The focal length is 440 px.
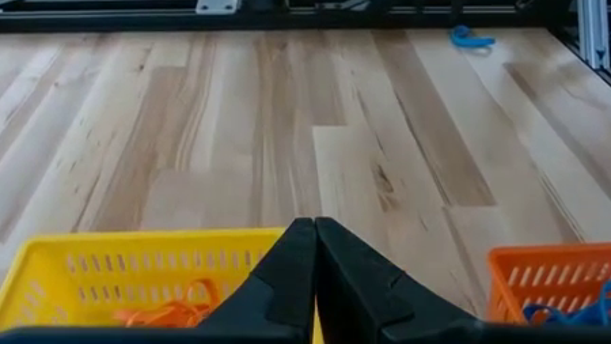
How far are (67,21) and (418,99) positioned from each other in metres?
0.435

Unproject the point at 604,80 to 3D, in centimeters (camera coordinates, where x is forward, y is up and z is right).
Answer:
(48.0, 9.7, 31.5)

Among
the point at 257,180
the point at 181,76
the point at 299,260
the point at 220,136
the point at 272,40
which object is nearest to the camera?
the point at 299,260

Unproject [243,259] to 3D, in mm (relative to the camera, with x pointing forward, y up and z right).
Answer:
(242, -48, -34)

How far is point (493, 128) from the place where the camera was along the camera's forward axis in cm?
40.9

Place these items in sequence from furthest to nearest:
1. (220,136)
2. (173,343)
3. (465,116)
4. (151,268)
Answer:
(465,116)
(220,136)
(151,268)
(173,343)

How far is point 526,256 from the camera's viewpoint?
0.235 metres

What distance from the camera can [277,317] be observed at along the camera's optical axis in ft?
0.196

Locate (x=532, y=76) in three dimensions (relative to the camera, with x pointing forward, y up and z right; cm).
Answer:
(47.9, 10.1, 24.1)

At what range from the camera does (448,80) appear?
468 millimetres

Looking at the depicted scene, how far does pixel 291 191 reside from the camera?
342 mm

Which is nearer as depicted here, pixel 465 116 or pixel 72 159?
pixel 72 159

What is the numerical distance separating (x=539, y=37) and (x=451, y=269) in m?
0.392

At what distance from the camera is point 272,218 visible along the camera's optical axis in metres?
0.319

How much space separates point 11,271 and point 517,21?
597mm

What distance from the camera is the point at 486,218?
328mm

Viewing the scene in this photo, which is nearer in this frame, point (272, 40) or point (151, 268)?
point (151, 268)

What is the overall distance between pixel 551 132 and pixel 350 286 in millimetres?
402

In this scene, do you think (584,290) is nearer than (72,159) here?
Yes

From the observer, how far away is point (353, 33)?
0.545m

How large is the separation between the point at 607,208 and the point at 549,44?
275 mm

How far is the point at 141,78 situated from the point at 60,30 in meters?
0.172

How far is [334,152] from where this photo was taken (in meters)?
0.377
